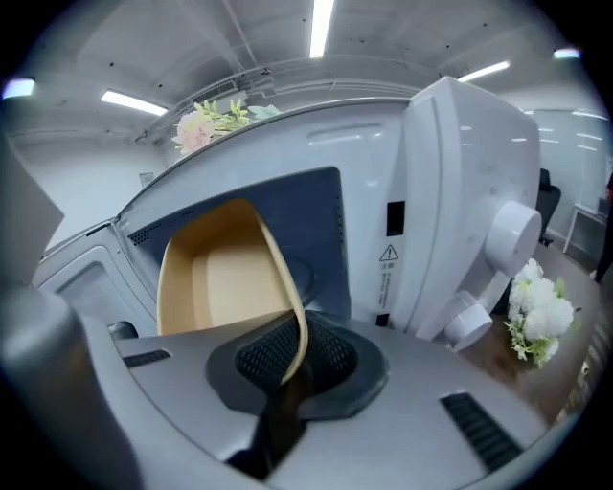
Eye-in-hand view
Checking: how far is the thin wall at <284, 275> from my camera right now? 10.3cm
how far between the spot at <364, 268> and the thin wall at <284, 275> 5.8cm
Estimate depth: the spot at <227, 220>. 15.1cm
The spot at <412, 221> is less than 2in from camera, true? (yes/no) No
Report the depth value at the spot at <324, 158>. 7.2cm
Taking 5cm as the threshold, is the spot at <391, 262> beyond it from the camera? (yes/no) Yes
